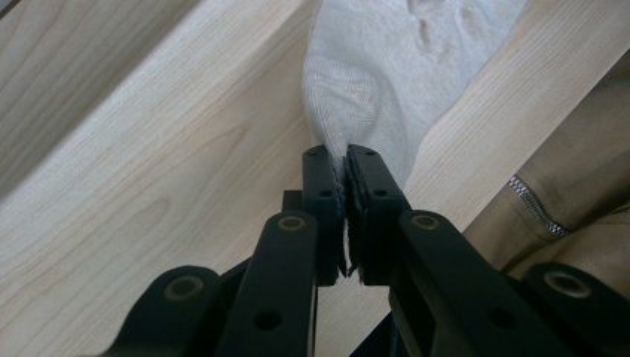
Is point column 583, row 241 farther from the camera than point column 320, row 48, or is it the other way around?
point column 583, row 241

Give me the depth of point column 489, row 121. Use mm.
178 mm

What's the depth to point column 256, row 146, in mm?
152 mm

